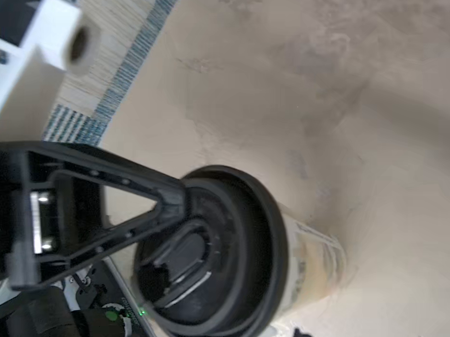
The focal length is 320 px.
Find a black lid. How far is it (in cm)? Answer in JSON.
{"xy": [212, 269], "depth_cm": 15.3}
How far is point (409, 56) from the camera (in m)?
0.302
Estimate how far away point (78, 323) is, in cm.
37.5
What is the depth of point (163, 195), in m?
0.171
